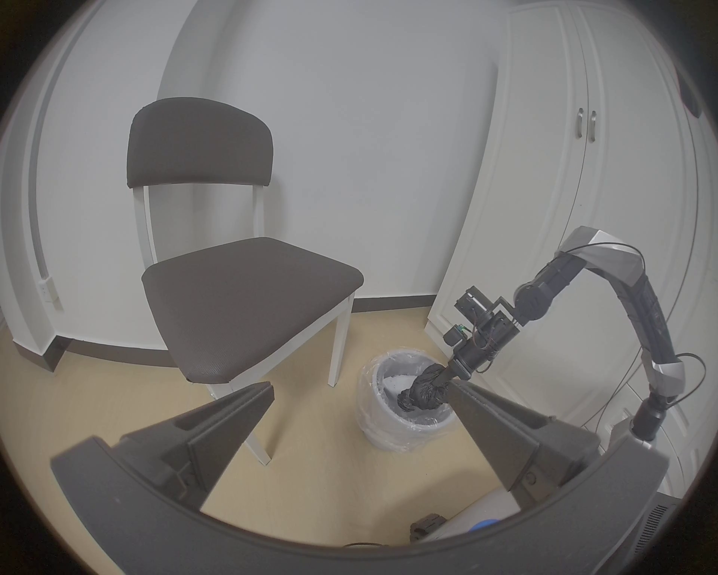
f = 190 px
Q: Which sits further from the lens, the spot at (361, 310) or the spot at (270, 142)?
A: Seen from the camera, of the spot at (270, 142) and the spot at (361, 310) the further one is the spot at (361, 310).
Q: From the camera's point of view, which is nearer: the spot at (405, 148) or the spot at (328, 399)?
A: Checking the spot at (405, 148) against the spot at (328, 399), the one with less depth is the spot at (328, 399).
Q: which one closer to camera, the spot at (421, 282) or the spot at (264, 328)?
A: Measured from the camera, the closer of the spot at (421, 282) and the spot at (264, 328) is the spot at (264, 328).
